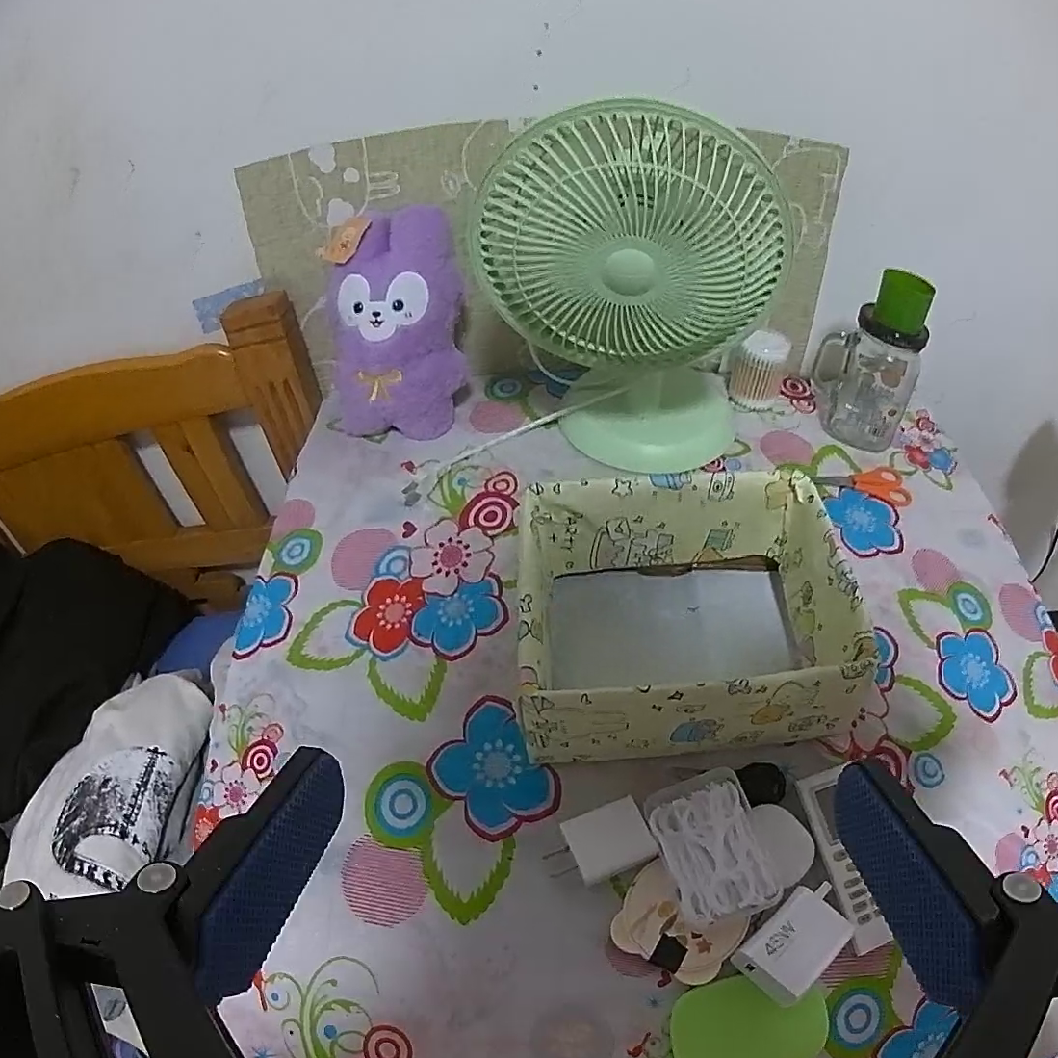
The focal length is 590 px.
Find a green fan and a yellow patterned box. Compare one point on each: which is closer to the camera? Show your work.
Green fan: pixel (629, 226), depth ≈ 31.0 cm
Yellow patterned box: pixel (699, 517), depth ≈ 40.0 cm
Compare the depths: 31.0 < 40.0
Closer: green fan
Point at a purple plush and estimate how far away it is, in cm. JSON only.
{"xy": [394, 299], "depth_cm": 46.7}
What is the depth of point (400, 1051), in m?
0.249
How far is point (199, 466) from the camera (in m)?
0.630
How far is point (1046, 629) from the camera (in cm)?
42.1
